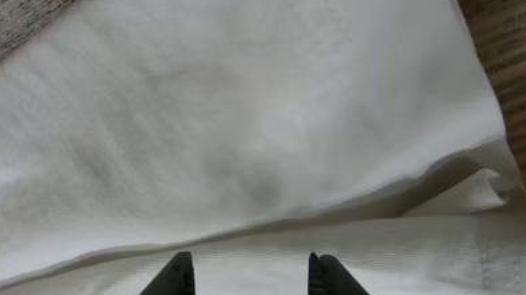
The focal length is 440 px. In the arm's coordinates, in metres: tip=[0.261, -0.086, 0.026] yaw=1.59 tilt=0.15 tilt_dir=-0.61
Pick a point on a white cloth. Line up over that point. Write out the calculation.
White cloth: at (248, 101)
Spot straight below the gripper: (272, 175)
Error right in the picture ≈ -0.007 m
Error up in the picture ≈ 0.022 m
Picture right, in the arm's axes = (cos(yaw), sin(yaw)) = (cos(1.59), sin(1.59)) = (-0.019, 1.000)
Picture up, in the arm's axes = (-sin(yaw), cos(yaw)) = (-1.000, -0.019)
Move = error right · picture right + error up · picture up = -0.007 · (-0.019, 1.000) + 0.022 · (-1.000, -0.019) = (-0.022, -0.007) m
Target = tip + move = (0.261, -0.086) + (-0.022, -0.007) = (0.239, -0.093) m
Length of the move = √((-0.022)² + (-0.007)²) = 0.023 m
Lined up before the move (within 0.02 m)? 0.023 ≥ 0.02, so no
